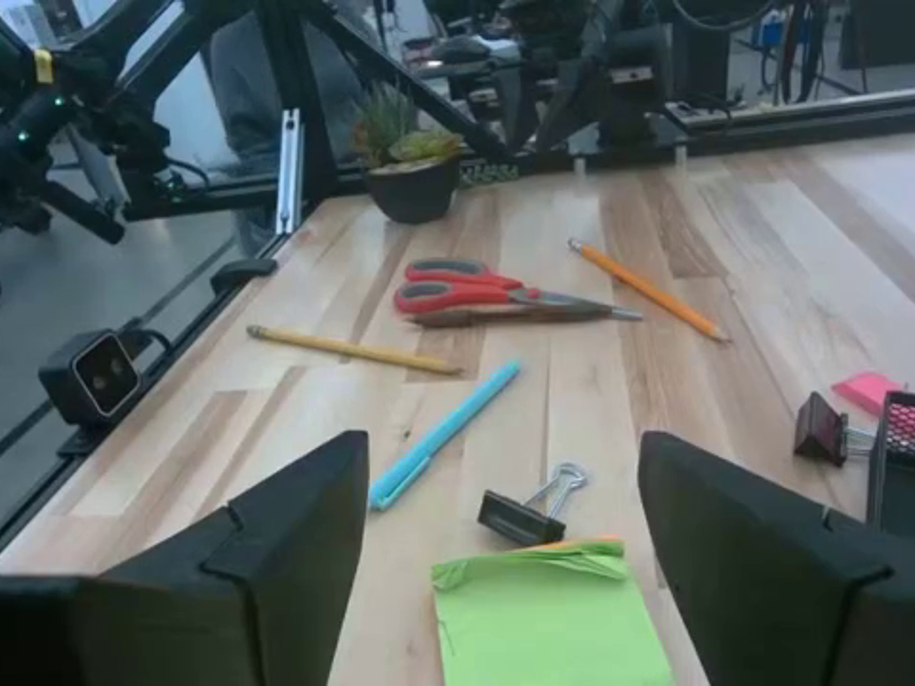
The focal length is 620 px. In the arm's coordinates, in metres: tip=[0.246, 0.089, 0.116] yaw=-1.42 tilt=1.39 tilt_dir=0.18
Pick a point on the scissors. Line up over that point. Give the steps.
Scissors: pixel (450, 282)
Going straight down, the gripper lands: below the picture
Gap right in the picture ~ -0.026 m
Gap up in the picture ~ 0.347 m
Picture right, in the arm's axes = (cos(yaw), sin(yaw)) = (cos(-1.42), sin(-1.42)) = (0.150, -0.989)
Picture up, in the arm's axes = (-sin(yaw), cos(yaw)) = (0.989, 0.150)
Move = gap right * picture right + gap up * picture up = -0.026 * (0.150, -0.989) + 0.347 * (0.989, 0.150) = (0.339, 0.078) m
Goal = tip + move = (0.246, 0.089) + (0.339, 0.078) = (0.585, 0.167) m
Length of the move = sqrt(0.339**2 + 0.078**2) = 0.348 m
Already lined up (within 0.02 m)? 0.348 >= 0.02, so no
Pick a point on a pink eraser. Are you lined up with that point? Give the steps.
Pink eraser: pixel (866, 389)
Going straight down, the gripper lands: below the picture
Gap right in the picture ~ 0.186 m
Gap up in the picture ~ 0.169 m
Picture right, in the arm's axes = (cos(yaw), sin(yaw)) = (cos(-1.42), sin(-1.42)) = (0.150, -0.989)
Picture up, in the arm's axes = (-sin(yaw), cos(yaw)) = (0.989, 0.150)
Move = gap right * picture right + gap up * picture up = 0.186 * (0.150, -0.989) + 0.169 * (0.989, 0.150) = (0.195, -0.159) m
Goal = tip + move = (0.246, 0.089) + (0.195, -0.159) = (0.441, -0.070) m
Length of the move = sqrt(0.195**2 + (-0.159)**2) = 0.252 m
Lined up (within 0.02 m)? 0.252 >= 0.02, so no
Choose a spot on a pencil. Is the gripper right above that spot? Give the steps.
Pencil: pixel (593, 256)
Going straight down, the gripper lands: below the picture
Gap right in the picture ~ 0.089 m
Gap up in the picture ~ 0.377 m
Picture right, in the arm's axes = (cos(yaw), sin(yaw)) = (cos(-1.42), sin(-1.42)) = (0.150, -0.989)
Picture up, in the arm's axes = (-sin(yaw), cos(yaw)) = (0.989, 0.150)
Move = gap right * picture right + gap up * picture up = 0.089 * (0.150, -0.989) + 0.377 * (0.989, 0.150) = (0.386, -0.031) m
Goal = tip + move = (0.246, 0.089) + (0.386, -0.031) = (0.632, 0.058) m
Length of the move = sqrt(0.386**2 + (-0.031)**2) = 0.387 m
Lined up (within 0.02 m)? 0.387 >= 0.02, so no
